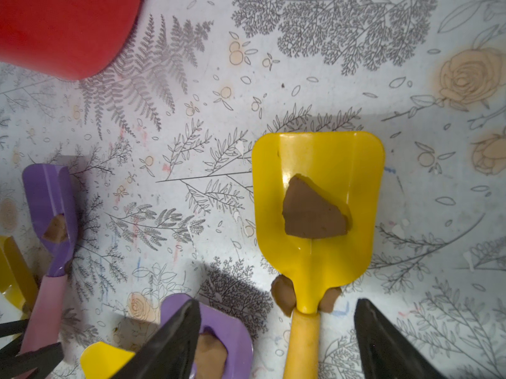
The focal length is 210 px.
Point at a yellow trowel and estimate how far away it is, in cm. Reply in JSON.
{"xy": [318, 158], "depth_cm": 12.1}
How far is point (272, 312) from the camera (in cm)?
15.0
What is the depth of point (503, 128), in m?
0.11
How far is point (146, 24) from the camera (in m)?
0.18
